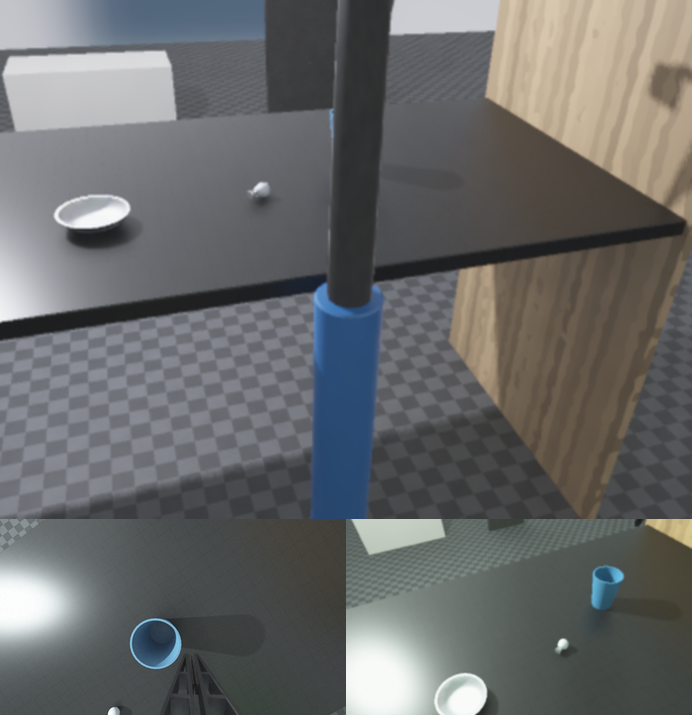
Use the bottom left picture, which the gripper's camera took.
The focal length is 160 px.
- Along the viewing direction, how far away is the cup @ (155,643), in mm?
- 344 millimetres.
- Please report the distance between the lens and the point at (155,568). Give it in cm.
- 34.4 centimetres.
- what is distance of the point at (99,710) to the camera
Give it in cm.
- 37.7 centimetres.
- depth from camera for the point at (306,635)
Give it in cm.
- 34.8 centimetres.
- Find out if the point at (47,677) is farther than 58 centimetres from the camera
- Nope.
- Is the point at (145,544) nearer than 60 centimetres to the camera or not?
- Yep.
